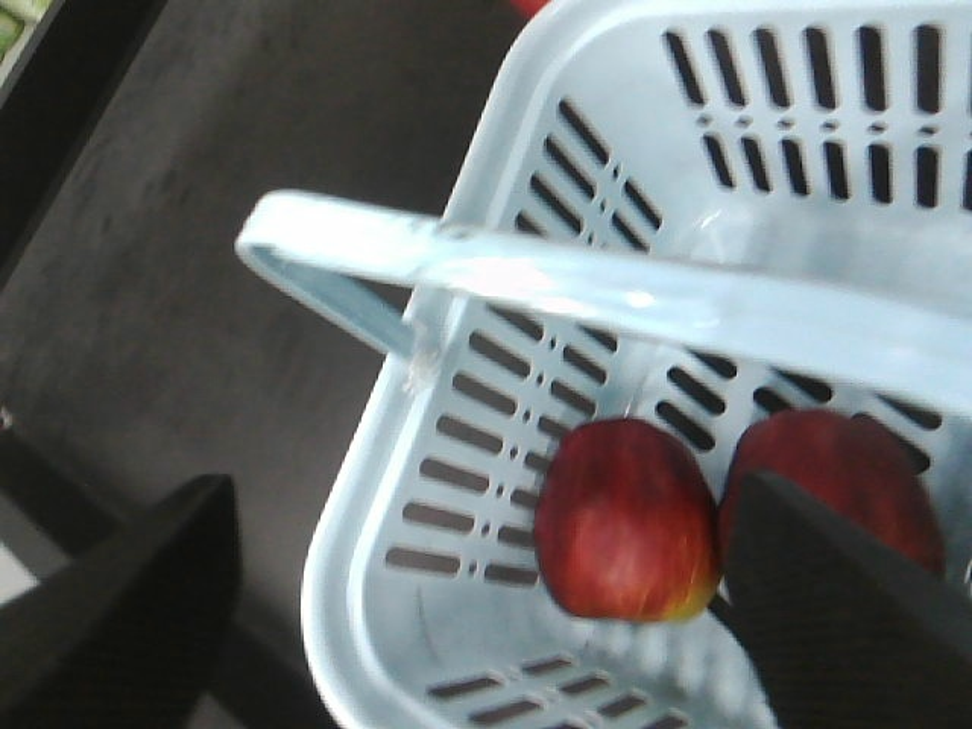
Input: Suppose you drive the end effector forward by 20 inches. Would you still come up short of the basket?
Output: no
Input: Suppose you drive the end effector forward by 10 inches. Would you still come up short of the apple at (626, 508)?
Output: no
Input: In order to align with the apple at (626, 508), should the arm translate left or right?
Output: right
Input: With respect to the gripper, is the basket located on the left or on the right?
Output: right
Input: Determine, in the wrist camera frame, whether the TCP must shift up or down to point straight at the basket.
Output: up
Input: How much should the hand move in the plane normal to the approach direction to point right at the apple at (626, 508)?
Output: right by 2.2 inches, down by 3.4 inches
